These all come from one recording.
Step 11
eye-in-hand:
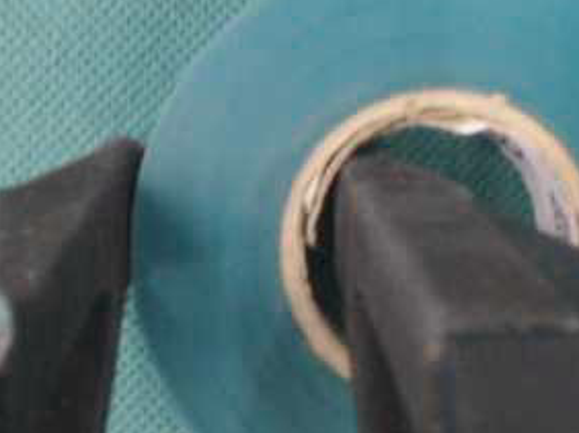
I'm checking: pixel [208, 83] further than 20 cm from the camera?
No
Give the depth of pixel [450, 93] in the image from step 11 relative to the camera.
14.4 cm
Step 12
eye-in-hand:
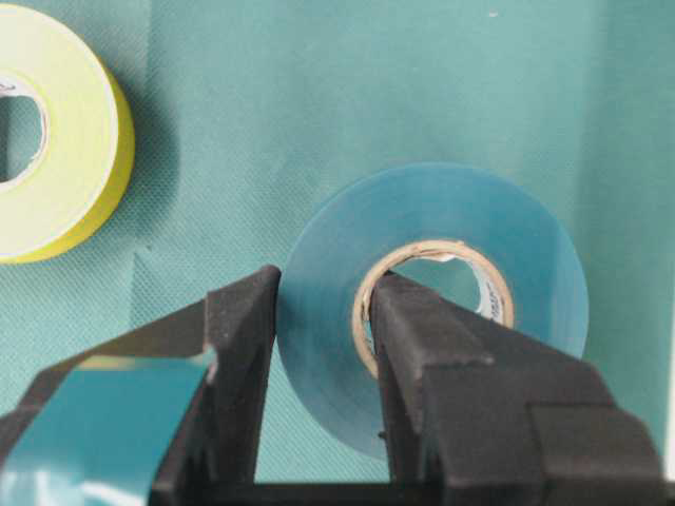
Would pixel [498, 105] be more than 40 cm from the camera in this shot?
No
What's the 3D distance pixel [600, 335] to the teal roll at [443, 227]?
8.8 cm
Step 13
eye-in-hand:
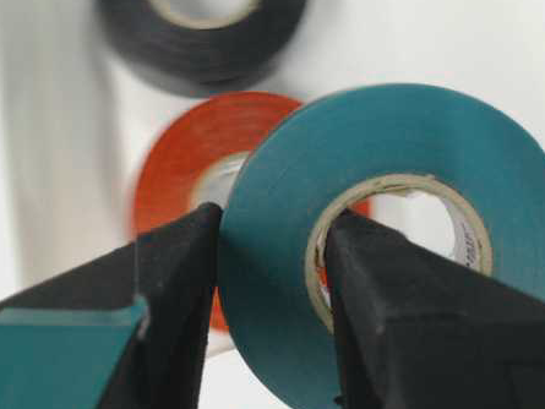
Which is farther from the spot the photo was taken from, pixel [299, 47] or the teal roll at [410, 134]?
Pixel [299, 47]
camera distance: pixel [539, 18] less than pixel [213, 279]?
No
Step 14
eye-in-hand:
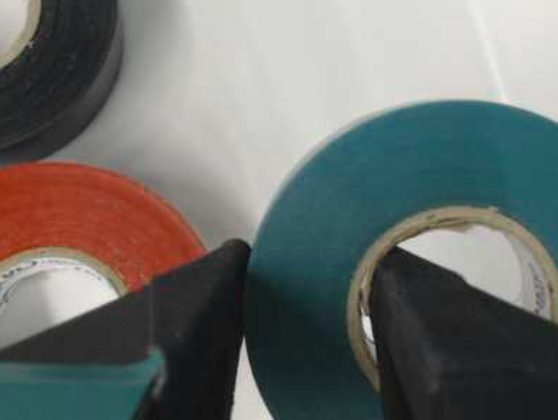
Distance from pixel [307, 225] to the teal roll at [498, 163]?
3.4 cm
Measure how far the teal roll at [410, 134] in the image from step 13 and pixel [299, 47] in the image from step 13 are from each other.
12.3 cm
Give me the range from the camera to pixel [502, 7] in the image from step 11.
14.7 cm
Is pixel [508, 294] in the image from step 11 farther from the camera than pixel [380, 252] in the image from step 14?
No
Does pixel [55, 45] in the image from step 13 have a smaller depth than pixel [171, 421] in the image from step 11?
No
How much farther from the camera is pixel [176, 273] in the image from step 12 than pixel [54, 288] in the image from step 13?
11.1 cm
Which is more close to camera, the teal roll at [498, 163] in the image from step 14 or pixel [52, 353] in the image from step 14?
Pixel [52, 353] in the image from step 14
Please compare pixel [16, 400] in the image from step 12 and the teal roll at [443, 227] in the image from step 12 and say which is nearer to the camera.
The teal roll at [443, 227] in the image from step 12
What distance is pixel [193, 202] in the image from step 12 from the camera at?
21.4 cm
